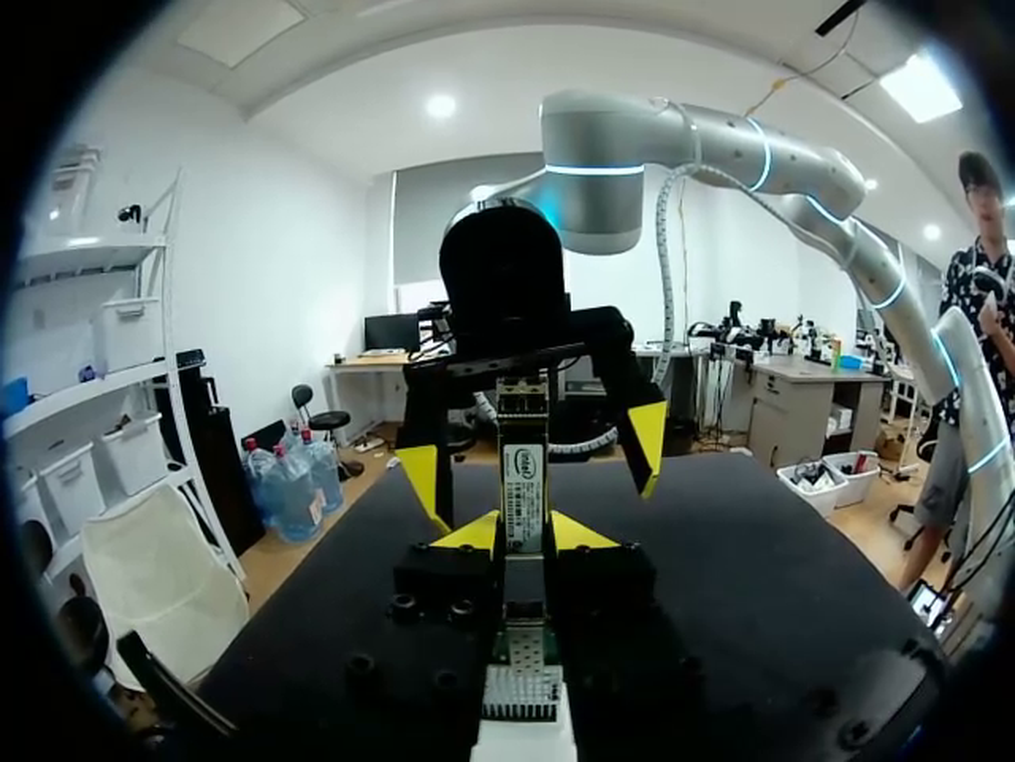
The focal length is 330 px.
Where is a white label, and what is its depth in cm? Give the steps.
Location: (524, 459)
Edges: (503, 498), (543, 498)
Size in the image = 543 − 503 = 40 px
Real size ≈ 1.5 cm
Distance from the camera = focal length × real size / size in the image = 330 × 1.5 / 40 = 12.4 cm
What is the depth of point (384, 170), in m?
2.576
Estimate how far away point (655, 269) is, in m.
2.589
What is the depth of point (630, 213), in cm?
27.0
